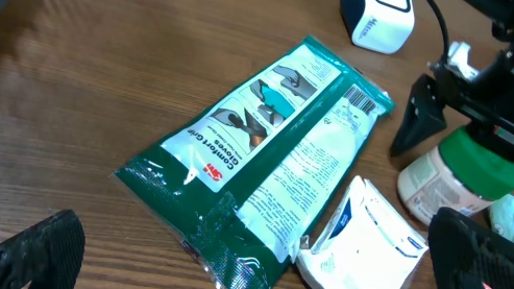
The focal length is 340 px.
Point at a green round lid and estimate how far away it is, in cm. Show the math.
Pixel: (490, 175)
Opposite edges: (465, 186), (490, 151)
Span in pixels = √((490 − 465)² + (186 − 151)²) = 43 px
Physical span ≈ 3.8 cm
Depth = focal length × physical span ÷ span in pixels = 340 × 3.8 ÷ 43 = 30.0 cm
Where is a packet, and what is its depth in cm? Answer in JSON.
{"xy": [238, 176], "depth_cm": 27.3}
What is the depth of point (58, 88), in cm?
27.7
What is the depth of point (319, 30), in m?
0.491
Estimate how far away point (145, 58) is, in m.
0.333
